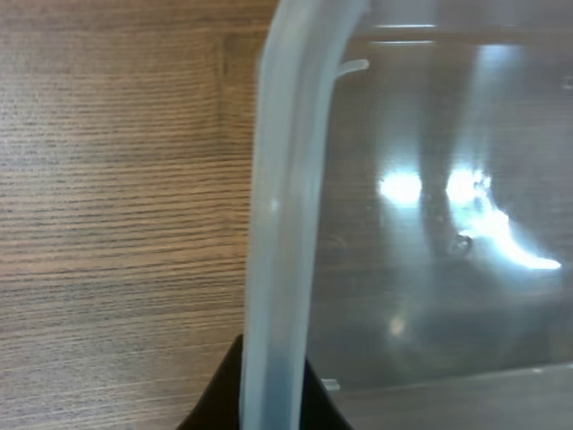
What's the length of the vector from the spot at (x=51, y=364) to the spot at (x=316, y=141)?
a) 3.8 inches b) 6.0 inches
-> b
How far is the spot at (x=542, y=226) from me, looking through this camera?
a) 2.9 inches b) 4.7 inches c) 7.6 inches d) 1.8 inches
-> c
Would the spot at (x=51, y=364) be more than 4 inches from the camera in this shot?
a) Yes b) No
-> a
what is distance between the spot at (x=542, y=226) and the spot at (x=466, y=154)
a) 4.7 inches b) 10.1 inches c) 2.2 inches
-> c
